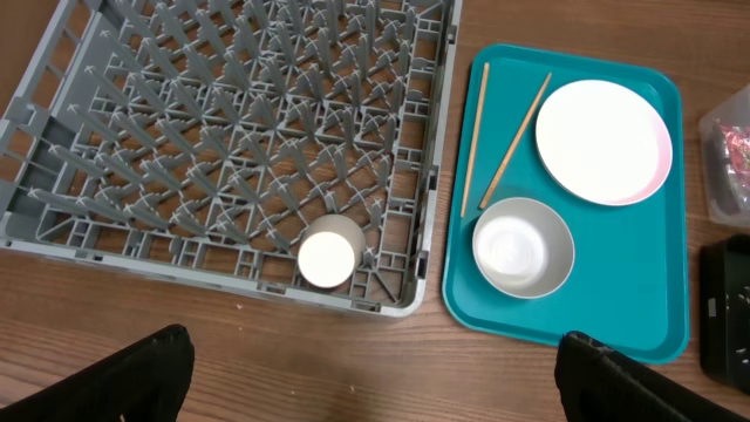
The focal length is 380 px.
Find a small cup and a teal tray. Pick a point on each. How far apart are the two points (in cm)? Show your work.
Small cup: at (522, 242), depth ≈ 48.7 cm
Teal tray: at (621, 299), depth ≈ 47.8 cm
Offset in the image plane ≈ 14.3 cm
Depth offset = 48.7 - 47.8 = 0.9 cm
Total distance = sqrt(offset in the image plane^2 + depth offset^2) = sqrt(14.3^2 + 0.9^2) = 14.3 cm
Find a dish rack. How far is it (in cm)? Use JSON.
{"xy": [240, 118], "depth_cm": 51.4}
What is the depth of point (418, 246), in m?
0.399
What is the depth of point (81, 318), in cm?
45.8
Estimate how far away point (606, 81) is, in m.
0.561
